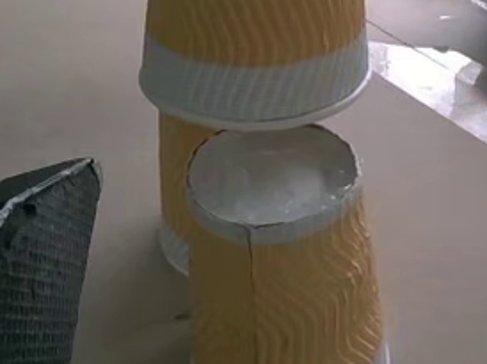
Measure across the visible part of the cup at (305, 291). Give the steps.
Real size ≈ 5.6 cm
Edges: (194, 293), (377, 290)
Size in the image = sqrt((377 - 194)^2 + (293 - 290)^2) = 183 px
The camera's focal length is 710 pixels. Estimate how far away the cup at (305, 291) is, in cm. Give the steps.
Depth = focal length * real size / size in the image = 710 * 5.6 / 183 = 21.7 cm
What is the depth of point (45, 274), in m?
0.080
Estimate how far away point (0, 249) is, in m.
0.071
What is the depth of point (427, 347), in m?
0.229
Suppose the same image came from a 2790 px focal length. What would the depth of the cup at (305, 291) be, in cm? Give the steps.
Depth = focal length * real size / size in the image = 2790 * 5.6 / 183 = 85.4 cm
